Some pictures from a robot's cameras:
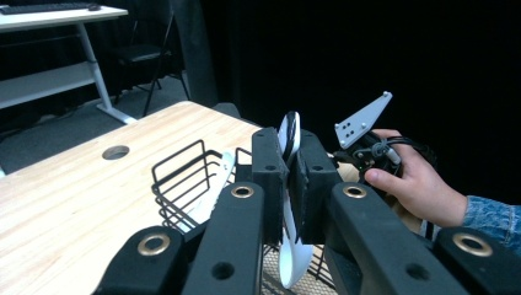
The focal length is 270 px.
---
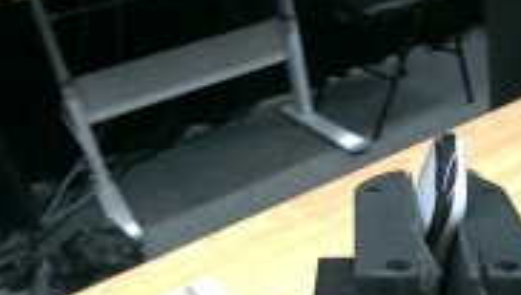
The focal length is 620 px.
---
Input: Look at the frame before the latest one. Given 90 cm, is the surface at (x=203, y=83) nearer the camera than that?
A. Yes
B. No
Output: B
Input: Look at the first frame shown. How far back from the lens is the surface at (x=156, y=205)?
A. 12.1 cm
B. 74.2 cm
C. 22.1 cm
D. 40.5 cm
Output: D
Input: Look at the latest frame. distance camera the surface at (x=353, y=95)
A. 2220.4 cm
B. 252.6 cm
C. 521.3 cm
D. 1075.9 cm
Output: B
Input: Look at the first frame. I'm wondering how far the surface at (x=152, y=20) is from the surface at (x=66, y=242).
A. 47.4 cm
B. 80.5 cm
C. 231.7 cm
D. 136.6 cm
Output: C
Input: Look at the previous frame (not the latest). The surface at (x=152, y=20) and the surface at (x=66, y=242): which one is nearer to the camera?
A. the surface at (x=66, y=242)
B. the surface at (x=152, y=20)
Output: A
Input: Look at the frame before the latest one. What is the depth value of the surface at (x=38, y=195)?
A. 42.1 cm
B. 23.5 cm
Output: A
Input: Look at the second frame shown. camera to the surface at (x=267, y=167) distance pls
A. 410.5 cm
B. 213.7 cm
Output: B
